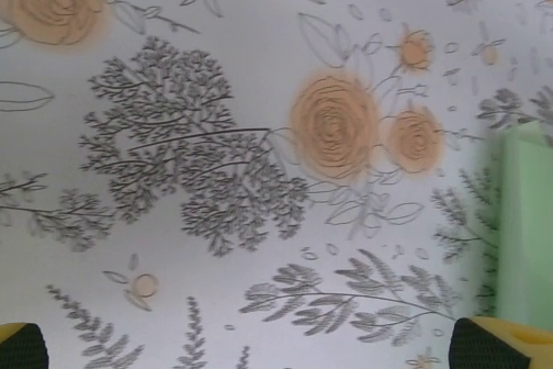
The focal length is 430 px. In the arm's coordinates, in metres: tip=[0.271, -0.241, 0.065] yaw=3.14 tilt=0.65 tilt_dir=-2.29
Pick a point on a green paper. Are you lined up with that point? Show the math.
Green paper: at (543, 204)
Where the gripper would land if lowered vertically: (176, 292)
Gap right in the picture ≈ 0.180 m
Gap up in the picture ≈ 0.024 m
Picture right, in the arm's axes = (cos(yaw), sin(yaw)) = (cos(3.14), sin(3.14)) = (-1.000, 0.002)
Picture up, in the arm's axes = (-sin(yaw), cos(yaw)) = (-0.002, -1.000)
Move = gap right × picture right + gap up × picture up = 0.180 × (-1.000, 0.002) + 0.024 × (-0.002, -1.000) = (-0.180, -0.024) m
Target = tip + move = (0.271, -0.241) + (-0.180, -0.024) = (0.091, -0.265) m
Distance to move = √((-0.180)² + (-0.024)²) = 0.182 m
Lined up (within 0.02 m)? 0.182 ≥ 0.02, so no
